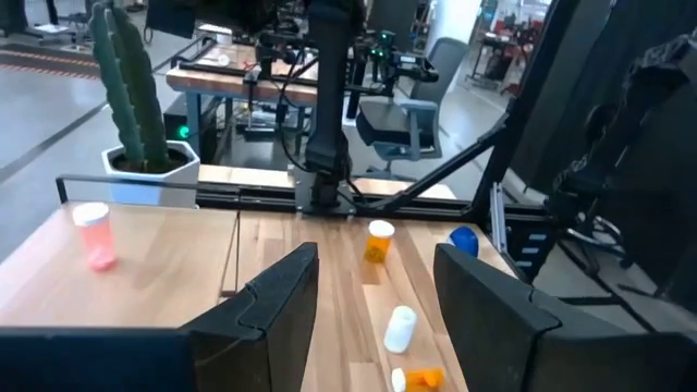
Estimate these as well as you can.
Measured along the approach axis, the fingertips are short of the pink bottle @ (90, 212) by 0.19 meters.
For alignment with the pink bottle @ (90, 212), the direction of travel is left.
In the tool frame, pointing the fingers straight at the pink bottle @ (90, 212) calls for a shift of 0.25 meters left and 0.06 meters down.
